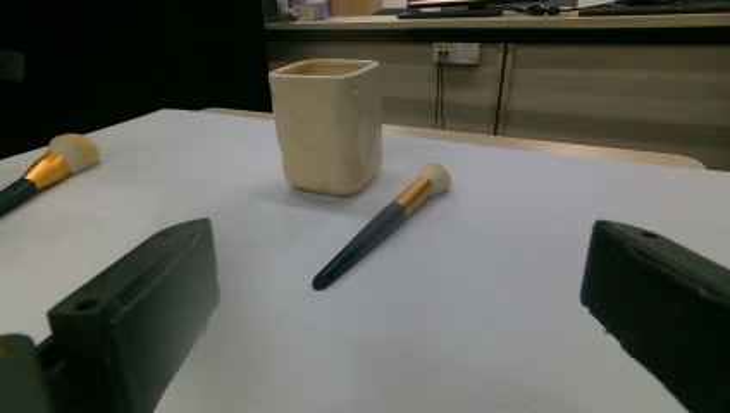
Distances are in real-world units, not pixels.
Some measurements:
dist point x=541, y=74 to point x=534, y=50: 4 inches
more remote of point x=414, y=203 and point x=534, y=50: point x=534, y=50
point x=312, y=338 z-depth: 8 inches
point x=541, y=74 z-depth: 54 inches
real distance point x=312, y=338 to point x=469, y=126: 59 inches
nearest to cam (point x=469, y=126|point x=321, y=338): point x=321, y=338
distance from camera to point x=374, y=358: 8 inches
